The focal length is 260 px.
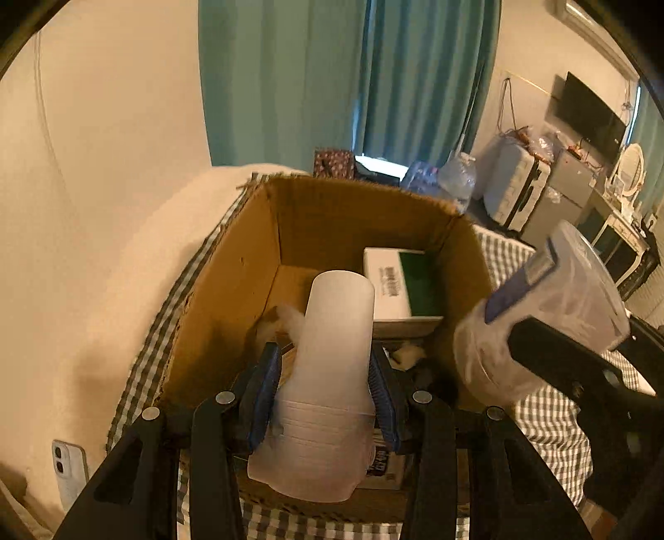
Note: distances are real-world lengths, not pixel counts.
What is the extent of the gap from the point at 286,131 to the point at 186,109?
0.57 metres

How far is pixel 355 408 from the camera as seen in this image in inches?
3.40

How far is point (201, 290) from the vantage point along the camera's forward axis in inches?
6.41

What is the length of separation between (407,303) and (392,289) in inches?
0.77

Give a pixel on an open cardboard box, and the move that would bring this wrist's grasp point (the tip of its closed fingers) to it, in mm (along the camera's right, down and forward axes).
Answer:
[249, 274], offset (-72, -44, 117)

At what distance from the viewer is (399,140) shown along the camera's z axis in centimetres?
168.5

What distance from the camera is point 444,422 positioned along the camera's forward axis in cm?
6.3

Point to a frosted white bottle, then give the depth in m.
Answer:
[332,374], 0.093 m

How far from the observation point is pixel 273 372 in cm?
9.9

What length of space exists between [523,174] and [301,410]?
5.754 ft

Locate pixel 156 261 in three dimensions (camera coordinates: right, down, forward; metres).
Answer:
(-0.261, -0.036, 0.341)

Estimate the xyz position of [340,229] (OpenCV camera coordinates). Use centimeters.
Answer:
(2.1, -6.1, 28.4)

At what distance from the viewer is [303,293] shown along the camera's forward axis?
1.081 feet

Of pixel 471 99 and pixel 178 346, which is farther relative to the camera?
pixel 471 99

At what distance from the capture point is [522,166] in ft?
3.49

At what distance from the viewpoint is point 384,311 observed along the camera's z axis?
0.757ft

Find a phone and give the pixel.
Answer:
(69, 465)

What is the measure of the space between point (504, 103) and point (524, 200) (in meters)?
0.72

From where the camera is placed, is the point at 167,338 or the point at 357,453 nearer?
the point at 357,453
